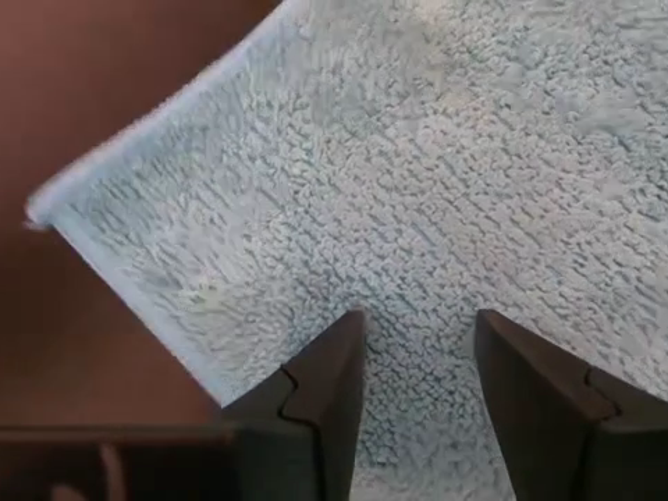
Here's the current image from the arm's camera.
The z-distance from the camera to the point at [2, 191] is 14 cm.
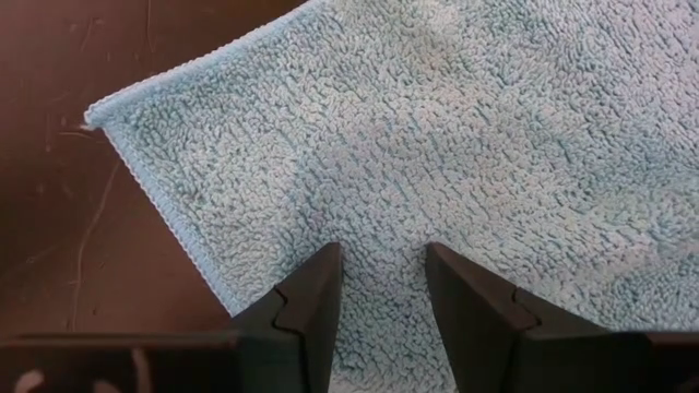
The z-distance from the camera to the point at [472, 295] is 7 cm.
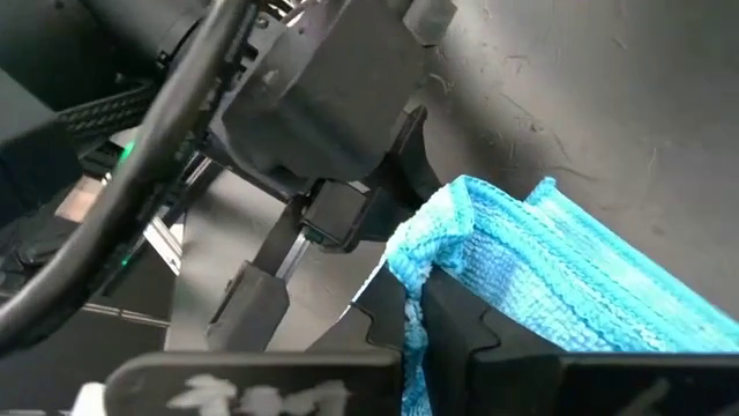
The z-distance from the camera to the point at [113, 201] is 7 cm.
